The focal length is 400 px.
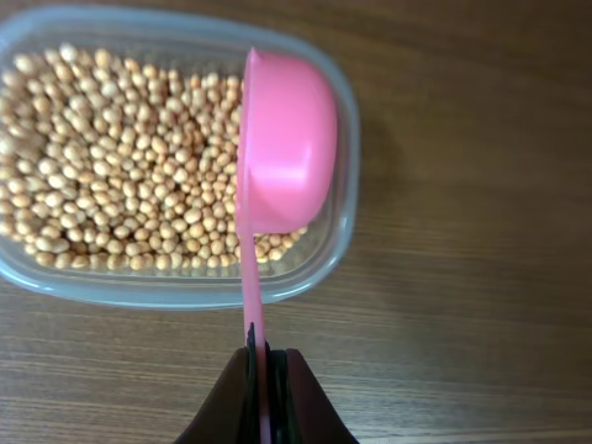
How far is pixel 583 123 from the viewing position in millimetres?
302

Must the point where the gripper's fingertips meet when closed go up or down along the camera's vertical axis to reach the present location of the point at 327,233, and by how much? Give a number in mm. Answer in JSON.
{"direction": "up", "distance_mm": 29}

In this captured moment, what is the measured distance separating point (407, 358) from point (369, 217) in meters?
0.10

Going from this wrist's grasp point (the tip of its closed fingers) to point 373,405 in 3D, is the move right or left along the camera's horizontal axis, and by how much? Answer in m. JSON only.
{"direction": "right", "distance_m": 0.057}

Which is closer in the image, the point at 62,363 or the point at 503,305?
the point at 62,363

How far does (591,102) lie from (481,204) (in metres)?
0.12

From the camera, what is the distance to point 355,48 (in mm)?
256

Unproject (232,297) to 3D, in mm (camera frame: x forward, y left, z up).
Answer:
(170, 28, -33)

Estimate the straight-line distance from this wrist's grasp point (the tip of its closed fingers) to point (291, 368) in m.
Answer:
0.02

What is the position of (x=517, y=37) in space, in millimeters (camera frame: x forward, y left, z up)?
(287, -153, 128)

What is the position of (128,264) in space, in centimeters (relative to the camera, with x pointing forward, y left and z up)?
(17.1, 7.4, -1.9)

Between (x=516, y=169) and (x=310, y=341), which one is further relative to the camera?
(x=516, y=169)

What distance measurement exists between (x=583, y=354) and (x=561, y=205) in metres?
0.11

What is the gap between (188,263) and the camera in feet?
0.61

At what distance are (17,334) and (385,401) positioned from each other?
227mm

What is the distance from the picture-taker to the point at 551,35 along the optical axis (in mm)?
294

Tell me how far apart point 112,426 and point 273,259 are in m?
0.14

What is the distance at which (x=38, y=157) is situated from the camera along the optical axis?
15.6cm

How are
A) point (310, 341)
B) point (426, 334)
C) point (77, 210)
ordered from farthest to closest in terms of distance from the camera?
point (426, 334), point (310, 341), point (77, 210)

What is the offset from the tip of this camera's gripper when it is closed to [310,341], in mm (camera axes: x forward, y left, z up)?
(158, -15, -40)

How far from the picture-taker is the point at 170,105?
0.614 feet

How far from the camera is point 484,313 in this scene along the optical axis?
0.28 m

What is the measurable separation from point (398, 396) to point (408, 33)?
0.24 m

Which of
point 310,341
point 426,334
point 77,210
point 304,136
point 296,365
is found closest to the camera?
point 296,365

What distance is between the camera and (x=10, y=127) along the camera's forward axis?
0.483ft

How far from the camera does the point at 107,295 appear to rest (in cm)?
15.6

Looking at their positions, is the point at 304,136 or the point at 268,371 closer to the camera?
the point at 268,371
